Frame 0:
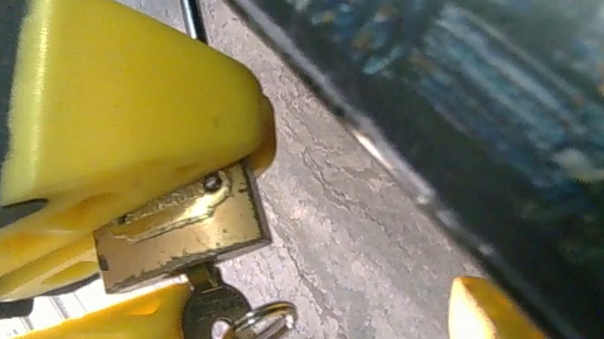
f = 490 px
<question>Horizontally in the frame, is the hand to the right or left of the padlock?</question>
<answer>Right.</answer>
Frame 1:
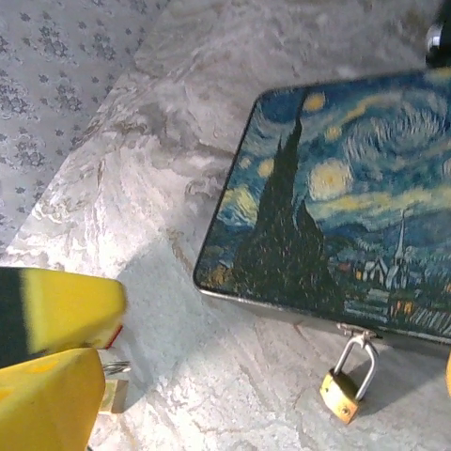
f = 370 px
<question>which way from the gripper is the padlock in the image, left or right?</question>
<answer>Right.</answer>
